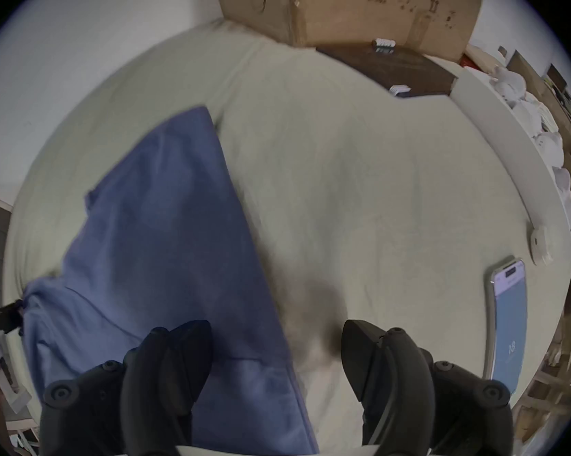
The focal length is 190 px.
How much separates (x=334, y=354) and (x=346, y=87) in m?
0.24

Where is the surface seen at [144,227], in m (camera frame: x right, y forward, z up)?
(-0.104, 0.120, 0.002)

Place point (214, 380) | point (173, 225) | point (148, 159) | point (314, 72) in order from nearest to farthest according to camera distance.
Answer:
point (214, 380) → point (173, 225) → point (148, 159) → point (314, 72)

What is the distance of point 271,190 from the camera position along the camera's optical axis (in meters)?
0.13

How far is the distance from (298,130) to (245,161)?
0.05m

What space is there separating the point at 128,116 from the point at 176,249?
248 mm

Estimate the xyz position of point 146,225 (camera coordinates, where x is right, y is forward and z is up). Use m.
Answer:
(-0.103, 0.120, 0.004)

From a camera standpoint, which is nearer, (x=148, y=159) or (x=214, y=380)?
(x=214, y=380)

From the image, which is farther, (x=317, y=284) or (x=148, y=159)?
(x=148, y=159)

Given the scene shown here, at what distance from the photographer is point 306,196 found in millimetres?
125

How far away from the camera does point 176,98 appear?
0.18 meters

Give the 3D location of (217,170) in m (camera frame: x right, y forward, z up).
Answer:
(-0.049, 0.132, 0.043)

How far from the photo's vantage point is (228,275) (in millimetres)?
109

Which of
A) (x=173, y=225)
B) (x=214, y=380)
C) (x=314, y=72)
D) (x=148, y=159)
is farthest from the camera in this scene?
(x=314, y=72)

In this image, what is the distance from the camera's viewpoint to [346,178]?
0.421 ft

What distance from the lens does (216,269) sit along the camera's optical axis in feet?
0.36

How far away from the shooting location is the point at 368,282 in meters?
0.10

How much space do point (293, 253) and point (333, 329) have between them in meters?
0.05

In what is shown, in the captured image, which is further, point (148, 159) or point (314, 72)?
point (314, 72)

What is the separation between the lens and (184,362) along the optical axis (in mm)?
66

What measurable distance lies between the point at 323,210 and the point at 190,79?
265mm

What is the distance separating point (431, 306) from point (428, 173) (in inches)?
4.03

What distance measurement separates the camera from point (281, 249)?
0.375 feet
